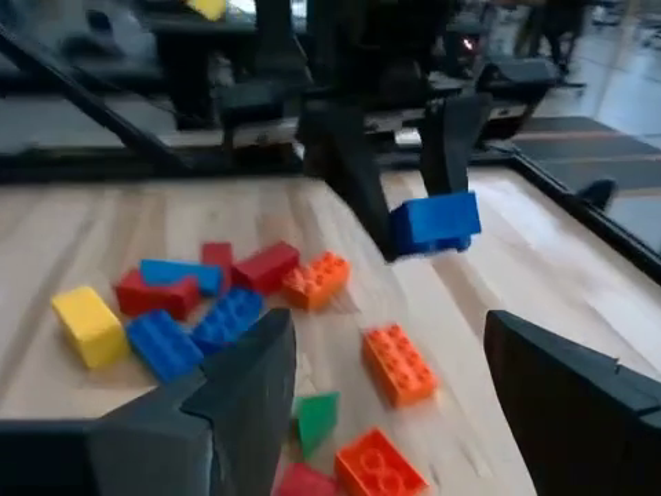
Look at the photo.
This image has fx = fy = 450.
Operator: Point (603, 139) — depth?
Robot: 137.5 in
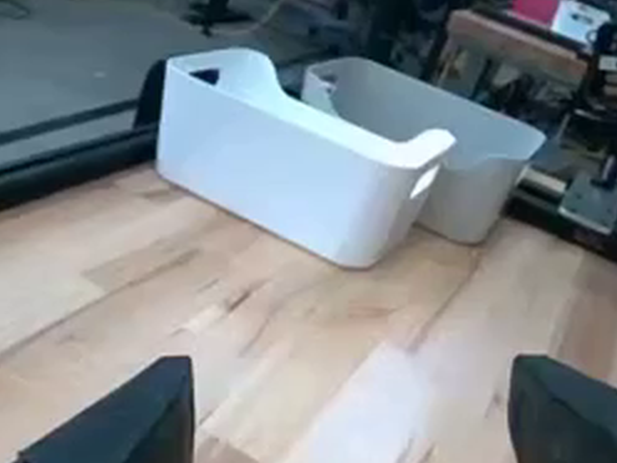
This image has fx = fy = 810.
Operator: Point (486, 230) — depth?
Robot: 22.3 in
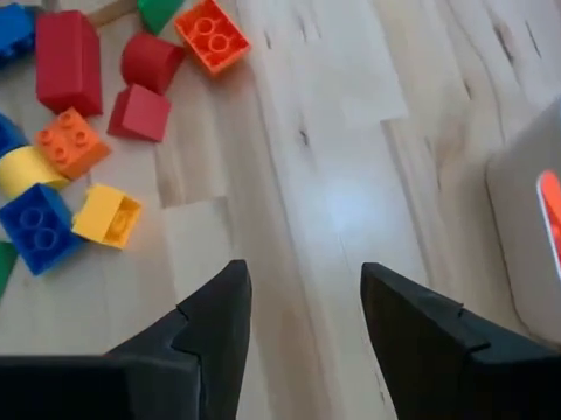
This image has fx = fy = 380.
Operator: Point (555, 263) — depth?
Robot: 7.4 in
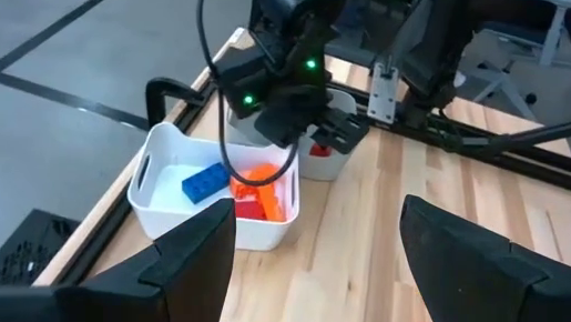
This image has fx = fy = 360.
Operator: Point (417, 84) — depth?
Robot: 23.5 in
